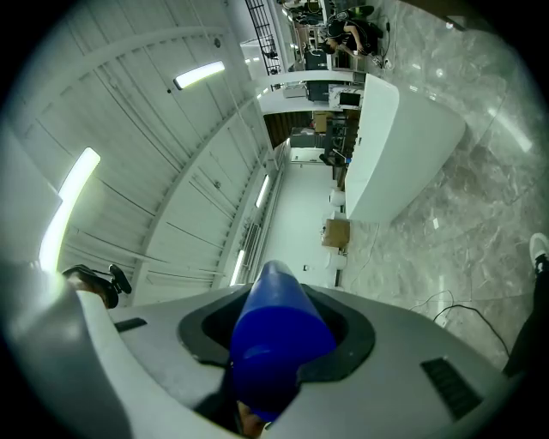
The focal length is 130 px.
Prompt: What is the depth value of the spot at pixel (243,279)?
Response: about 11.4 ft

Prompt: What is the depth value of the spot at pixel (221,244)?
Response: about 8.9 ft

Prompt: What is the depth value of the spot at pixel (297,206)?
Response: about 15.3 ft

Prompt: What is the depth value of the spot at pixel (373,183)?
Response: about 3.0 ft

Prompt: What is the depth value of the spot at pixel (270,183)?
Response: about 16.0 ft

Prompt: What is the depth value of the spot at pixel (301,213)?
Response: about 14.8 ft

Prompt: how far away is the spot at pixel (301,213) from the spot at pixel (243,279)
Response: about 9.5 ft

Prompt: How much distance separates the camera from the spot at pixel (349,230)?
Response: about 10.2 ft

